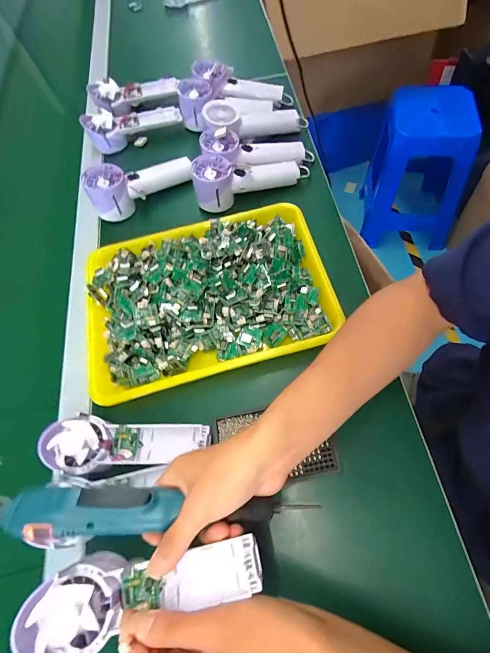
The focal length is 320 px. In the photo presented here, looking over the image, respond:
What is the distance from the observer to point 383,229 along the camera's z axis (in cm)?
124.5

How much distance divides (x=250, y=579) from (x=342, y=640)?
0.083 meters

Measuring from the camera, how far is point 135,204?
1.916 ft

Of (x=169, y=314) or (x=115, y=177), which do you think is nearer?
(x=169, y=314)

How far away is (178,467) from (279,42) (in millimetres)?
1223

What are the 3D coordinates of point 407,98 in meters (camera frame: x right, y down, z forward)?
(0.525, -0.713, 0.971)

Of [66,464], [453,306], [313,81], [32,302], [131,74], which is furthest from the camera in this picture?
[313,81]

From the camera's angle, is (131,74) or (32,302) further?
(131,74)

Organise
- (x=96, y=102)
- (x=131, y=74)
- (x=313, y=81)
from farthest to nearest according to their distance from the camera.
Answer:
(x=313, y=81) → (x=131, y=74) → (x=96, y=102)

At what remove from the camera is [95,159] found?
2.206 ft

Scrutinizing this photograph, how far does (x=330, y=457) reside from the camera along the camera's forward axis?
34.7 centimetres

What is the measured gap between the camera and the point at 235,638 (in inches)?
8.61

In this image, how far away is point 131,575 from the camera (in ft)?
0.856

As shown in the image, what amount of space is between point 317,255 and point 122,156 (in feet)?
1.485

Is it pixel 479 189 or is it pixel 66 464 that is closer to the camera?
pixel 66 464

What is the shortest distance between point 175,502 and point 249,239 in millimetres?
333

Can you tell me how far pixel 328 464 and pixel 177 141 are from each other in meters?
0.655

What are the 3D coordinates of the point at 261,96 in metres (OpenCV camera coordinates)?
(0.044, -0.454, 0.658)

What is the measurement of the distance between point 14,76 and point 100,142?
2.916 feet

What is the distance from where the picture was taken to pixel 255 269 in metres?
0.440

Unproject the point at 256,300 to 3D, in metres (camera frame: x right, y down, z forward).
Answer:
(0.021, -0.032, 0.419)

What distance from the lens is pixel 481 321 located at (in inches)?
10.35

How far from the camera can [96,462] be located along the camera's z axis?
0.380 meters
